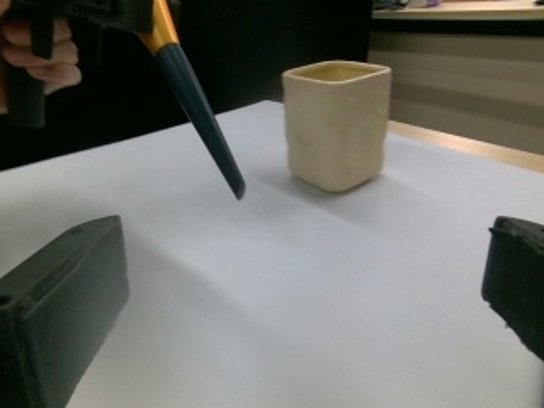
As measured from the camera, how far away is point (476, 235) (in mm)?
290

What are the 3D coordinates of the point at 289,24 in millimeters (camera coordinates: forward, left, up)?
(1021, -49, 498)

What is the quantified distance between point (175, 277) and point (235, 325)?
68mm

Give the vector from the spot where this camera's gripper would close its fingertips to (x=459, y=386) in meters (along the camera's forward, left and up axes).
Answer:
(0.071, -0.085, -0.085)

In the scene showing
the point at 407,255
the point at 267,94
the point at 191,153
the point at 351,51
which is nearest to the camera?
the point at 407,255

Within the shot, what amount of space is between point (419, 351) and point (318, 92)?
213mm

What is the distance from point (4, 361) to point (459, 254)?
0.927 ft

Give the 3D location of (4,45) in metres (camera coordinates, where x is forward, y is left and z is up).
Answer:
(0.239, 0.175, 0.104)

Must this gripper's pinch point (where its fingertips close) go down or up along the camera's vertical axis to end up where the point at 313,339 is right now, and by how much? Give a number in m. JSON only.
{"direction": "down", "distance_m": 0.073}

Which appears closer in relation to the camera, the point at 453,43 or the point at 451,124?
the point at 453,43

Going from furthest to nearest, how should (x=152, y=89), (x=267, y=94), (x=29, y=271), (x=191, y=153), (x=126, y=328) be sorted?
(x=267, y=94), (x=152, y=89), (x=191, y=153), (x=126, y=328), (x=29, y=271)

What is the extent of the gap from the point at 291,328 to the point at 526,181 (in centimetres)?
28.9

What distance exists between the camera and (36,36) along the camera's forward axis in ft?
0.72

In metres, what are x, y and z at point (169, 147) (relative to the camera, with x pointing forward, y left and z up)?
(0.510, 0.142, 0.079)

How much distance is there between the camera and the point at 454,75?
1394 millimetres

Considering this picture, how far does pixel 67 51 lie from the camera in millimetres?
259

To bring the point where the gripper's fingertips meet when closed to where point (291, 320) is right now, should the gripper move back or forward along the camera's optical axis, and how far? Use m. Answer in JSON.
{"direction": "forward", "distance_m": 0.117}

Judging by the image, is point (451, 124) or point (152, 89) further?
point (451, 124)

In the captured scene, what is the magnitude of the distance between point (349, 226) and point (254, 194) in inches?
4.22

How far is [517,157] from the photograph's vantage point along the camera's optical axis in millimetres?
449

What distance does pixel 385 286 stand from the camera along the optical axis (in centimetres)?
24.8

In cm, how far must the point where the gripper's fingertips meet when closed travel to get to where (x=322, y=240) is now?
19.0

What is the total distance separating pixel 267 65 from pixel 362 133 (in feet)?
2.40

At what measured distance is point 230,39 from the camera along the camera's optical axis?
2.900 ft

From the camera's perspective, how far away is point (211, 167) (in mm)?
439

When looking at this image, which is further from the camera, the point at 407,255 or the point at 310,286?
the point at 407,255

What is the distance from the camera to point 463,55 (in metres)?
1.34
